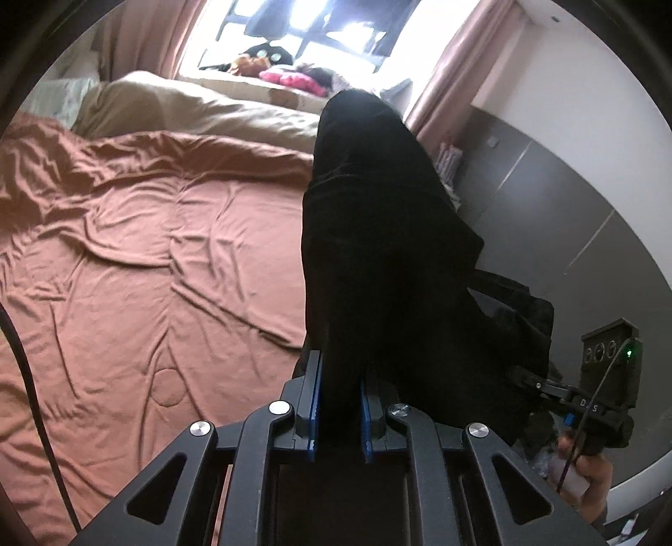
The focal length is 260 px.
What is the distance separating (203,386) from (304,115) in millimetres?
1097

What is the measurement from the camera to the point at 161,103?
0.57 metres

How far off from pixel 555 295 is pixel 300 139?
4.892 ft

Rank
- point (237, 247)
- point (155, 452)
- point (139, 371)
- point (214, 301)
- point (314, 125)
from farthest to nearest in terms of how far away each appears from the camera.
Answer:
point (314, 125) → point (237, 247) → point (214, 301) → point (139, 371) → point (155, 452)

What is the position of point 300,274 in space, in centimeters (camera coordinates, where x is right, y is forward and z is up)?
(-7.2, 49.7, 3.0)

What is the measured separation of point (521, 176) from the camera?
118.8 cm

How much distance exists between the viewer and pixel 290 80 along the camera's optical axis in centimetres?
118.6

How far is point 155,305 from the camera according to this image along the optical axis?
1.073 feet

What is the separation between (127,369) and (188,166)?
577 millimetres

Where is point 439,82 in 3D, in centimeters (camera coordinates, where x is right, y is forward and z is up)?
(65.3, 114.6, 131.7)

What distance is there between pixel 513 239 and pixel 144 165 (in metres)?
1.79

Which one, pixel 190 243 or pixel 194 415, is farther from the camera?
pixel 190 243

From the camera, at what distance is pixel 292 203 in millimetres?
660

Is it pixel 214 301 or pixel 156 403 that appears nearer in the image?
pixel 156 403

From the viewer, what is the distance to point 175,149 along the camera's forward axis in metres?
0.55

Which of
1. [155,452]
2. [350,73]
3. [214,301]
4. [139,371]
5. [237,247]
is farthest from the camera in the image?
[350,73]

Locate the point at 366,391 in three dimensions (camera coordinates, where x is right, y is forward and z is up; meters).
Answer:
(0.010, 0.086, -0.036)

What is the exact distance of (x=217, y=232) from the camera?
0.48 metres

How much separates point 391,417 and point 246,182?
0.71 meters

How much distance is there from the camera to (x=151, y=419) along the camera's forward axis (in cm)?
22.3

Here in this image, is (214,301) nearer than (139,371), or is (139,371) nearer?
(139,371)

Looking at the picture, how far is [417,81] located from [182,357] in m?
2.14

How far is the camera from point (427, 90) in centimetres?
122.3
